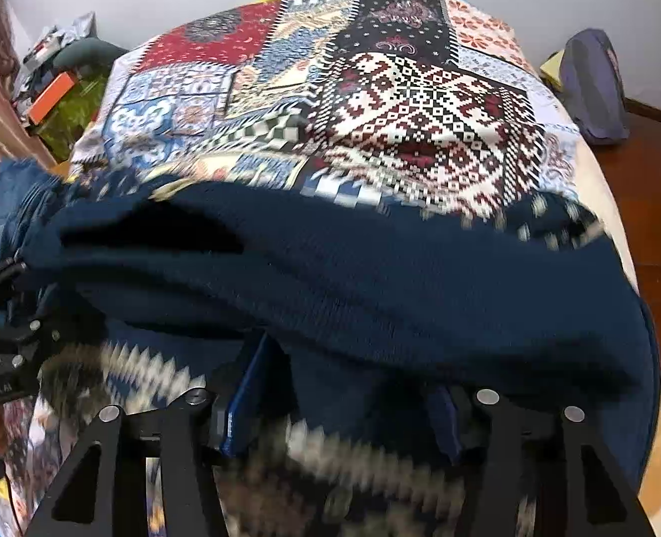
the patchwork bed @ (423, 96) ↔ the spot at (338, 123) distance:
87 millimetres
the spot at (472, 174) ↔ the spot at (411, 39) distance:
178 millimetres
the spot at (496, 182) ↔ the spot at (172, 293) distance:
259 millimetres
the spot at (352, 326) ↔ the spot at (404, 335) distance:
16 millimetres
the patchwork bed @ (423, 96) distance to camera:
253 millimetres
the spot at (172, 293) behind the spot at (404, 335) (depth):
25 millimetres
